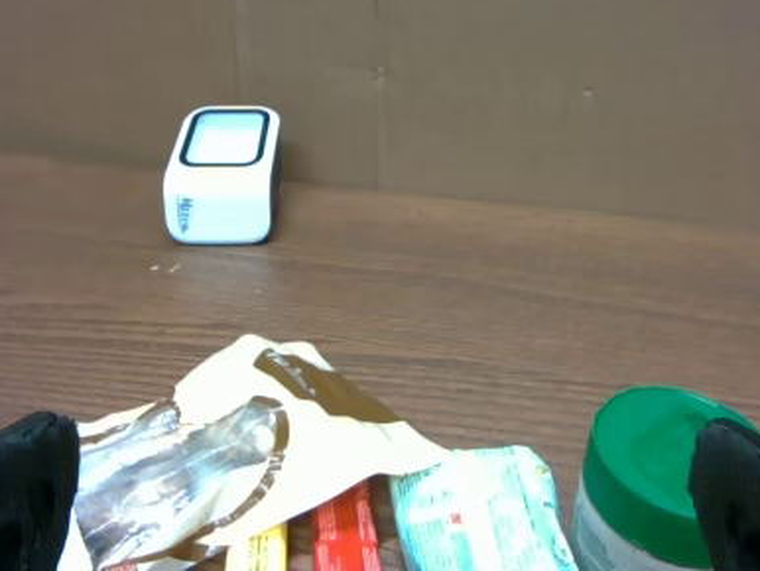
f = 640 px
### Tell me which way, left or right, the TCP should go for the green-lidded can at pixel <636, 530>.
right

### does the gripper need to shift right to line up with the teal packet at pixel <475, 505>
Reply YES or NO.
YES

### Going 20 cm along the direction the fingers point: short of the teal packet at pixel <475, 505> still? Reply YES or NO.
NO

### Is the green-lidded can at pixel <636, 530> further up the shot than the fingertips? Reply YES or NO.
NO

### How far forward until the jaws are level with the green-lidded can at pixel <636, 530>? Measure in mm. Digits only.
83

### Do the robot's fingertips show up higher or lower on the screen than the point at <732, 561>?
higher

